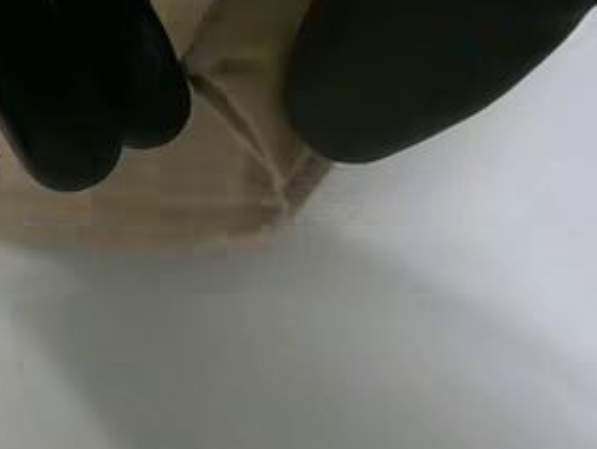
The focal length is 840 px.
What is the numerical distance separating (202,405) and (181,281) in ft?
0.111

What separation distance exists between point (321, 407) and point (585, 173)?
0.089 m

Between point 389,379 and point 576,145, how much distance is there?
77mm

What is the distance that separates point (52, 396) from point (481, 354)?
11.2 cm

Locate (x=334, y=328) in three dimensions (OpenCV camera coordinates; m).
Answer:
(0.008, 0.026, 0.217)

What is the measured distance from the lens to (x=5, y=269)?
23.9 centimetres

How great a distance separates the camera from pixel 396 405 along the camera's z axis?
0.209 m

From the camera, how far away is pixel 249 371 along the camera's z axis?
216 mm

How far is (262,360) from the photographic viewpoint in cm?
21.7

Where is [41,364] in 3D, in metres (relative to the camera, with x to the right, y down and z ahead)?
(-0.071, 0.039, 0.225)

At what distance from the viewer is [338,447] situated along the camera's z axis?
8.16 inches

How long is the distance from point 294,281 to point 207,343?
2.8cm

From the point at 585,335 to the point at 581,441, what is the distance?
25mm

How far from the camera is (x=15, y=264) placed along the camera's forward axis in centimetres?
23.9

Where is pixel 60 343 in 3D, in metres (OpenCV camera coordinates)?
(-0.066, 0.033, 0.227)

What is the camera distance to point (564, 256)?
21.7 cm

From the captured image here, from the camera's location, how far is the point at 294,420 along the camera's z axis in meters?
0.211

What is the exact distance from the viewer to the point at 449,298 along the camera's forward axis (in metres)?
0.216
